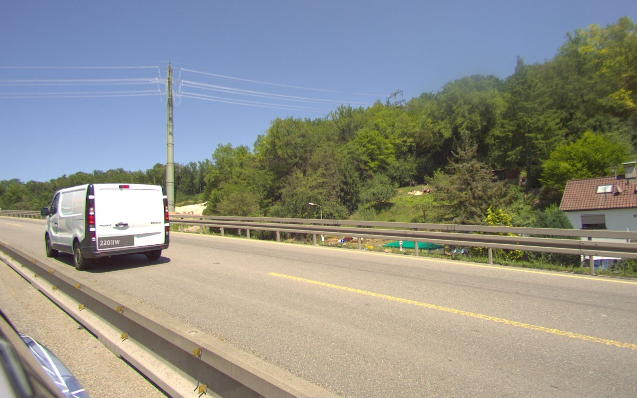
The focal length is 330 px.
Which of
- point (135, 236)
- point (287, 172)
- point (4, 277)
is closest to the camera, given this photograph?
point (135, 236)

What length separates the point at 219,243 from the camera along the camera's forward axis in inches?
501

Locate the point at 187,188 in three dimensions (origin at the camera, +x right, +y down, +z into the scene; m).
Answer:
(-2.77, -0.19, 7.31)

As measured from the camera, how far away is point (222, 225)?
51.6 ft

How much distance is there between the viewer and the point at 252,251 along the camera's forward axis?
10622 millimetres

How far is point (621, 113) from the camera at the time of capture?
51.1m

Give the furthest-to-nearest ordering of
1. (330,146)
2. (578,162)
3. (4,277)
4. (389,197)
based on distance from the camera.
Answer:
(330,146)
(389,197)
(578,162)
(4,277)

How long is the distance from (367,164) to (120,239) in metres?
65.8

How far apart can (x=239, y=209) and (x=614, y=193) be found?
5319 cm

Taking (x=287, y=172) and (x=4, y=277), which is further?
(x=287, y=172)

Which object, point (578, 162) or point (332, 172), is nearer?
point (578, 162)

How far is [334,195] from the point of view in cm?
5980

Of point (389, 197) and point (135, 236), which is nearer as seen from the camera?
point (135, 236)

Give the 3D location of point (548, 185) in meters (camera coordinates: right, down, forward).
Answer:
(30.90, -1.59, 43.55)

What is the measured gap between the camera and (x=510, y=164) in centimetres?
4814

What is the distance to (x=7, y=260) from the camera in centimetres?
846

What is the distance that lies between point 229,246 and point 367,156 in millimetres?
61436

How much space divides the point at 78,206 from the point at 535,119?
171ft

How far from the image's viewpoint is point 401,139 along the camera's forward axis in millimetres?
74379

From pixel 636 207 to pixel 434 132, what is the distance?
134 feet

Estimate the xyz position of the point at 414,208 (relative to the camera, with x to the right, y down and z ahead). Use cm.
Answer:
(1532, 150, 5002)

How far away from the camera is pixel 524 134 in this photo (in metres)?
47.6

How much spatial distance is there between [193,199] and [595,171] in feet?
145
